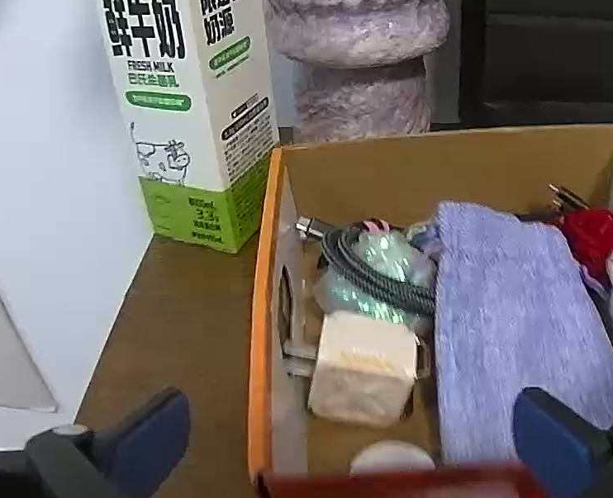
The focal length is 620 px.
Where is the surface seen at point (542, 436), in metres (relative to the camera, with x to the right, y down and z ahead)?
(0.051, 0.041, 0.123)

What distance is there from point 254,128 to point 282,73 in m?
0.135

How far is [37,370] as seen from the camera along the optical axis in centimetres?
84.9

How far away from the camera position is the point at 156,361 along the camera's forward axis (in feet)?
1.088

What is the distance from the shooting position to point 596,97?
0.400 m

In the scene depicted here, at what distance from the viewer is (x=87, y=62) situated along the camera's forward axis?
0.551 meters

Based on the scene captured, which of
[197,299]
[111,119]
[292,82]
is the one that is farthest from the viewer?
[111,119]

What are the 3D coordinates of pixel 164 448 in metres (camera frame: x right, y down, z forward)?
(-0.032, 0.044, 0.129)

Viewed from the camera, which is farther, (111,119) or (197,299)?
(111,119)

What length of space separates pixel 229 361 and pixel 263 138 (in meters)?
0.149

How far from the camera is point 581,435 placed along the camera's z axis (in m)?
0.109

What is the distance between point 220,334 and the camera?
0.345 m

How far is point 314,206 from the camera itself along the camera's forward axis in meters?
0.386

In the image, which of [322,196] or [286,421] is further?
[322,196]

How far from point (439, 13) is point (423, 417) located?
0.896 ft

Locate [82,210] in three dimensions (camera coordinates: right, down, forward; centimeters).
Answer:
(-25.2, -4.3, 66.1)

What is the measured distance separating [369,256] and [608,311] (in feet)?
0.448

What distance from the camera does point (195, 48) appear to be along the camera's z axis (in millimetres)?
316

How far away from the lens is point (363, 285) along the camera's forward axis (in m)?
0.293

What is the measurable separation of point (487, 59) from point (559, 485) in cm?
33.7

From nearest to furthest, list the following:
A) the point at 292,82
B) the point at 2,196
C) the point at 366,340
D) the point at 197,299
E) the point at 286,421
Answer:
the point at 286,421 < the point at 366,340 < the point at 197,299 < the point at 292,82 < the point at 2,196

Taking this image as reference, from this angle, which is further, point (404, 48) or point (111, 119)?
point (111, 119)
